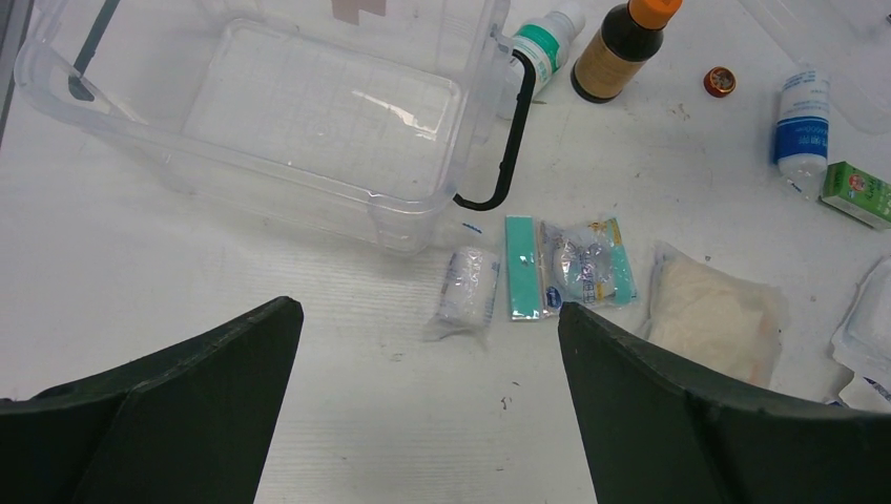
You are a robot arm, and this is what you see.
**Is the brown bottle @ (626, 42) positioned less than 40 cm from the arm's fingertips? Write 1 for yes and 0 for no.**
1

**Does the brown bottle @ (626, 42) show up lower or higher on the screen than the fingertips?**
higher

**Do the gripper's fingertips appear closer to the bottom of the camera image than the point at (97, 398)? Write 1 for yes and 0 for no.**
0

